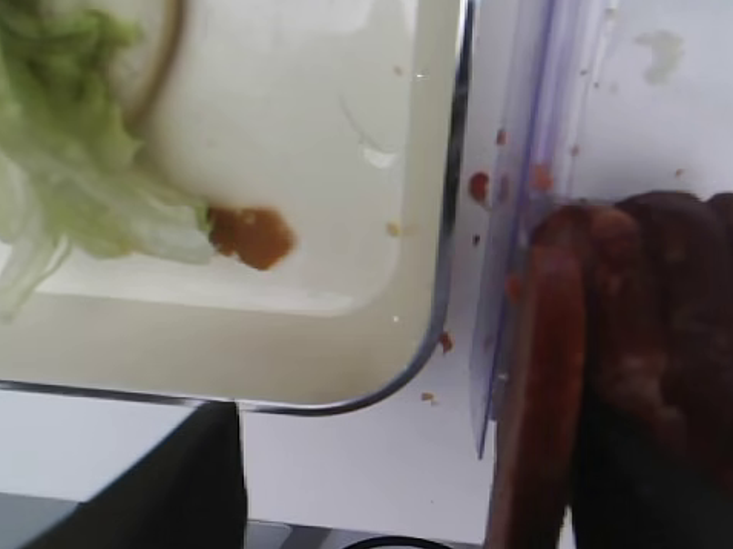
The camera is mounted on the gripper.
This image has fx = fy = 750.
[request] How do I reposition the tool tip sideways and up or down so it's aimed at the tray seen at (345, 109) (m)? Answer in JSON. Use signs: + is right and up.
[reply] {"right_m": -0.013, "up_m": 0.046}
